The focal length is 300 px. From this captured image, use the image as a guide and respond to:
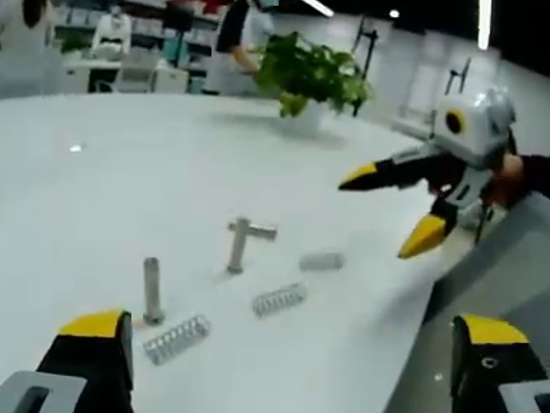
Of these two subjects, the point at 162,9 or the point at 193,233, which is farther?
the point at 162,9

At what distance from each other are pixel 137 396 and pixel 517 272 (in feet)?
1.102

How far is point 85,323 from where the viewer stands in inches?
3.42

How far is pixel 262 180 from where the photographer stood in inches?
21.52

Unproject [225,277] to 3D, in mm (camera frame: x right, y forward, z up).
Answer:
(-49, 286, -70)

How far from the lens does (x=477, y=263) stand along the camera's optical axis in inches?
11.81

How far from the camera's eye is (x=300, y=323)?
9.94 inches

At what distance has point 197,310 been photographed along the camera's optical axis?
0.784ft

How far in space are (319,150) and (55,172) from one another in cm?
67.9

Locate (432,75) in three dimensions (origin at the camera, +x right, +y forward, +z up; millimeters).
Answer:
(2372, 3823, 1966)

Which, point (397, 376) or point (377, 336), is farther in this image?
point (377, 336)

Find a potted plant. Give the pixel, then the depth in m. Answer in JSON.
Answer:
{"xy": [310, 79], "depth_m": 0.815}

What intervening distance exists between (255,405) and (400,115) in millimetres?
4775

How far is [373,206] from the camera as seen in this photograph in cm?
54.8

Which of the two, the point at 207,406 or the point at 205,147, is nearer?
the point at 207,406

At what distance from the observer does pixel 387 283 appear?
0.330 metres

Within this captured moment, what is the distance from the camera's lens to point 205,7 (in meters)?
4.386

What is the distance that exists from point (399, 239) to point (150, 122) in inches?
26.77
